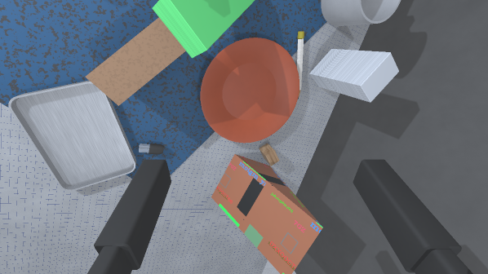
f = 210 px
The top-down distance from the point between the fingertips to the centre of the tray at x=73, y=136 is 17.5 centimetres.
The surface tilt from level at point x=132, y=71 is 0°.
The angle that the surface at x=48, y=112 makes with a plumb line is 90°.
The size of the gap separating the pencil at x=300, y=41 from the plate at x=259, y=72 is 1.0 centimetres.
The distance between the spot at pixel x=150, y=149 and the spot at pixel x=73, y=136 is 10.3 centimetres.
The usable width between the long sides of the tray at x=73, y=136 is 9.9 centimetres.
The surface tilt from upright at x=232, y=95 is 90°.
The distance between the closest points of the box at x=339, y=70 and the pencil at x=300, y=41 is 2.0 centimetres.
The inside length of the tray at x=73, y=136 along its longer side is 14.4 centimetres.
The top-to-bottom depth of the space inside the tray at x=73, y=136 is 1.0 centimetres.
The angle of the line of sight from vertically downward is 33°.
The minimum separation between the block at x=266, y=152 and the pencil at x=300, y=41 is 10.4 centimetres.
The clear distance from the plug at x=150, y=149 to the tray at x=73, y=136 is 1.0 centimetres.
